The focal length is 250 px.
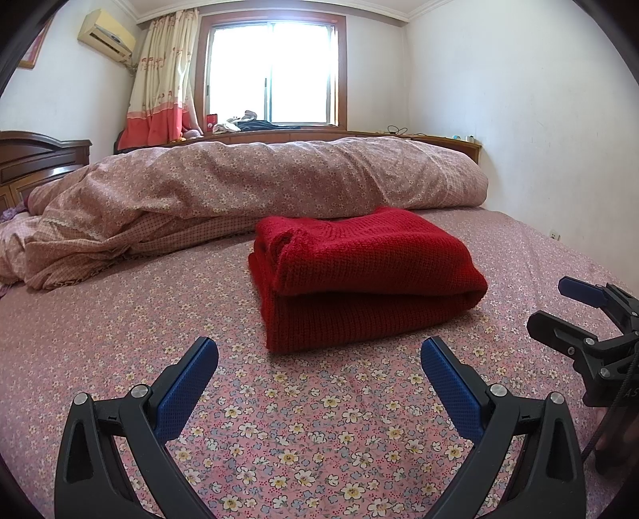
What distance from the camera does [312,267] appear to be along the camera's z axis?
167mm

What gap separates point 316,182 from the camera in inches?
17.25

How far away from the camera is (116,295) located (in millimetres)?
258

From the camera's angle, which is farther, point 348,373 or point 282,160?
point 282,160

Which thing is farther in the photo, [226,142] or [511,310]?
[226,142]

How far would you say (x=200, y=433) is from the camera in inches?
4.87

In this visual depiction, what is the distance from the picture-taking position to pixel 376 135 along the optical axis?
209.5 centimetres

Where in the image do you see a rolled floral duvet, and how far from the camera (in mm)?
(256,180), 391 mm

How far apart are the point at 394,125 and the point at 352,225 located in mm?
2748

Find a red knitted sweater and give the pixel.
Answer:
[360,276]

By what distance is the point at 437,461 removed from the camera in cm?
10.3

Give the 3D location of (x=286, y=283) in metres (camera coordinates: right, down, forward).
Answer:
(-0.023, 0.011, 0.166)

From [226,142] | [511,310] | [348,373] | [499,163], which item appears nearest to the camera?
[348,373]

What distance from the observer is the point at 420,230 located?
0.245 metres

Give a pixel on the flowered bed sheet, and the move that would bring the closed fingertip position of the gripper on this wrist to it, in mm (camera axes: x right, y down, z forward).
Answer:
(304, 431), offset (-10, 72, 3)

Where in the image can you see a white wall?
[519, 140]

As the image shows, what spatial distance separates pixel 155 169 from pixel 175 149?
55mm

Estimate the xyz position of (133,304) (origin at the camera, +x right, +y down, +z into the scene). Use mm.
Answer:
(-238, 47, 245)

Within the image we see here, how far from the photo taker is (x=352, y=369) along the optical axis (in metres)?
0.183

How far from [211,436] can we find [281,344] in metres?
0.092

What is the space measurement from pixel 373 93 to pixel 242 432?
300.1 centimetres
